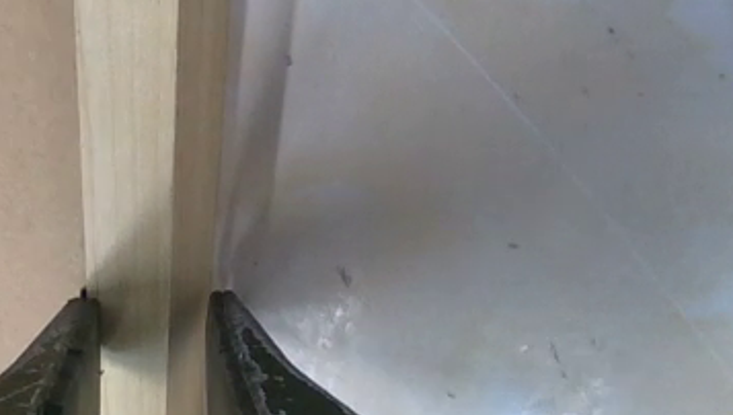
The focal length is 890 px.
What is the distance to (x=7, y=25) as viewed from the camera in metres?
0.130

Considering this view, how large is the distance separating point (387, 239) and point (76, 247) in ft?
0.186

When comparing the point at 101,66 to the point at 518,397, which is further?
the point at 518,397

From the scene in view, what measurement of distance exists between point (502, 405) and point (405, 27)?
6.3 cm

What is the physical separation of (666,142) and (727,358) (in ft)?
0.108

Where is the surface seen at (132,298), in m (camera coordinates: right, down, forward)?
(-0.037, 0.014, 0.136)

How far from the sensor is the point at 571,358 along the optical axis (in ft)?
0.441

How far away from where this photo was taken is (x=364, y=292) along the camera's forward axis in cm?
13.9

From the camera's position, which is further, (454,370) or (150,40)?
(454,370)

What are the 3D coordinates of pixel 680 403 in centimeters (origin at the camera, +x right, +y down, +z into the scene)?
(4.2, 2.7, 13.3)

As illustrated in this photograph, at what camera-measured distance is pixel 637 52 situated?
10.7 centimetres

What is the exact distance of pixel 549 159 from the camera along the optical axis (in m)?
0.118

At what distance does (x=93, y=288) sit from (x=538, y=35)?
77 millimetres

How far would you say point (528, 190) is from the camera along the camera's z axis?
0.121 m

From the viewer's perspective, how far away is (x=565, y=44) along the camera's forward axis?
4.28 inches

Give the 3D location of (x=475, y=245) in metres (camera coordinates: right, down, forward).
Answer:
(0.014, 0.005, 0.128)

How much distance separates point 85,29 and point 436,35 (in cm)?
4.4

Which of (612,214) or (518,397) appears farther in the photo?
(518,397)

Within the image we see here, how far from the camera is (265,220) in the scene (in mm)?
137

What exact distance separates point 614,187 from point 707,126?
13 mm

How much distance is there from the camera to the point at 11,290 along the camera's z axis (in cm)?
16.5
